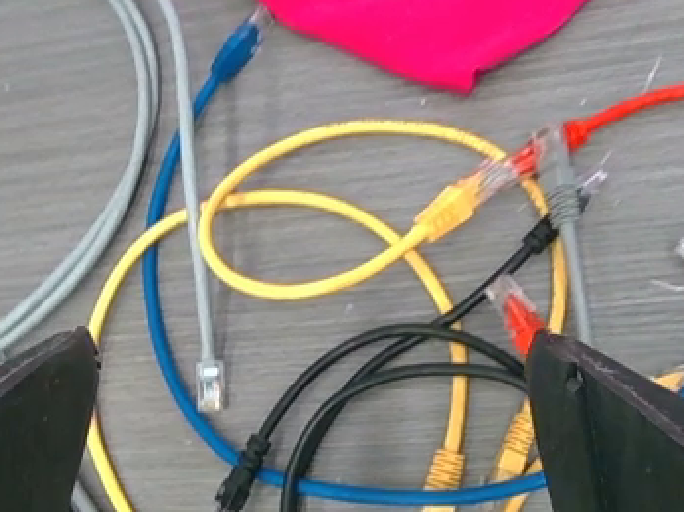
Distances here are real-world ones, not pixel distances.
The spot at pixel (271, 333) lies at a distance from the spot at pixel (406, 226) of about 7.6 centimeters.
The camera sees the spot at pixel (487, 161) at a depth of 34.3 centimeters.
The spot at pixel (186, 206) has a depth from the camera of 36.1 centimeters.
Relative to the camera, the spot at pixel (598, 281) sits at a depth of 31.5 centimeters.
